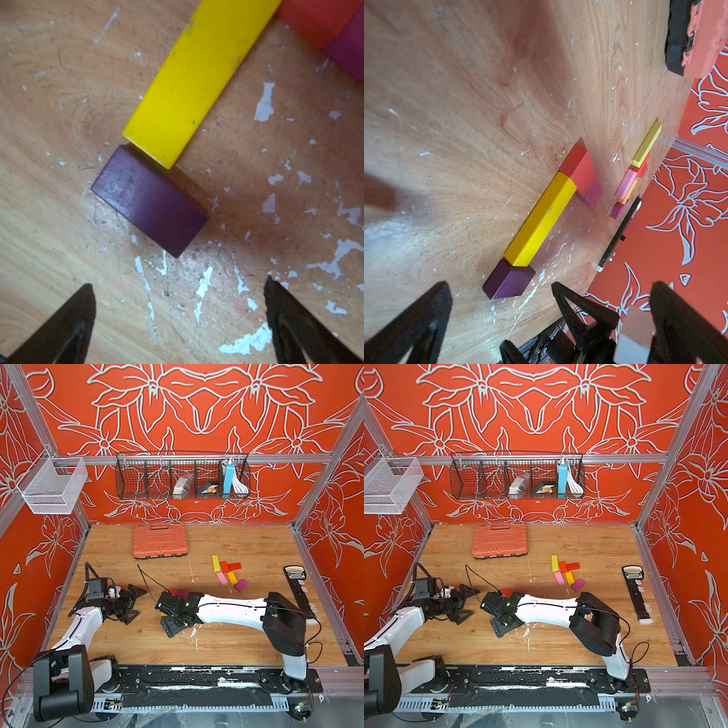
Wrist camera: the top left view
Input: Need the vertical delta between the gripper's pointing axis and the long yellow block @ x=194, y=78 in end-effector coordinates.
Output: In the wrist view, the vertical jog that puts the tool tip in line with the long yellow block @ x=194, y=78 is 0.084 m up.
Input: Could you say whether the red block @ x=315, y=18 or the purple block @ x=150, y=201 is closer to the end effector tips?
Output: The jaws are nearer to one of the red block @ x=315, y=18 and the purple block @ x=150, y=201, namely the purple block.
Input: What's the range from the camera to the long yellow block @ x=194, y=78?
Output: From the look of it, the long yellow block @ x=194, y=78 is 0.100 m from the camera.
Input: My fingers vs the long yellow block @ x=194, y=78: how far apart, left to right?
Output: Centering the tool tip on the long yellow block @ x=194, y=78 calls for a sideways translation of 0.006 m to the right.
